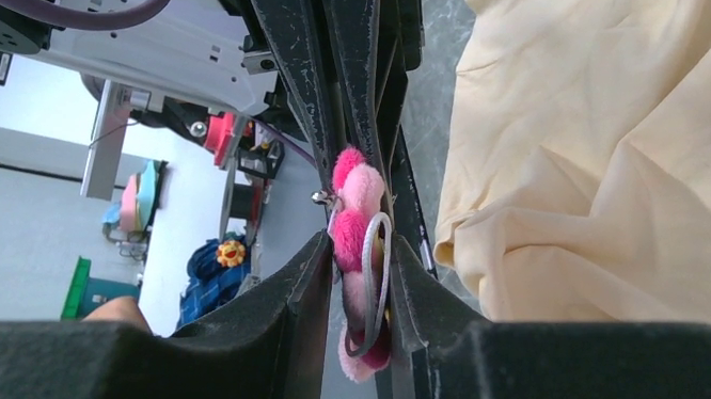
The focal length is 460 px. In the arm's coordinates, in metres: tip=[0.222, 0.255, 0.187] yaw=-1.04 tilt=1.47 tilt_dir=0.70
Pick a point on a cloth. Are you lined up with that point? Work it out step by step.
Cloth: pixel (631, 207)
Where the gripper would land if lowered vertically: (620, 296)
Gap right in the image ≈ 0.005 m
Gap up in the image ≈ 0.047 m
Image right, in the arm's axes = (cos(yaw), sin(yaw)) = (cos(-1.04), sin(-1.04)) = (0.506, -0.862)
Image up, in the arm's axes = (-sin(yaw), cos(yaw)) = (0.862, 0.506)
Move = gap right · image right + gap up · image up = 0.005 · (0.506, -0.862) + 0.047 · (0.862, 0.506) = (0.043, 0.019) m
New position = tip + move = (0.222, 0.255) + (0.043, 0.019) = (0.265, 0.274) m
Distance to move = √(0.043² + 0.019²) = 0.047 m
Lined up (within 0.02 m)? 0.047 ≥ 0.02, so no
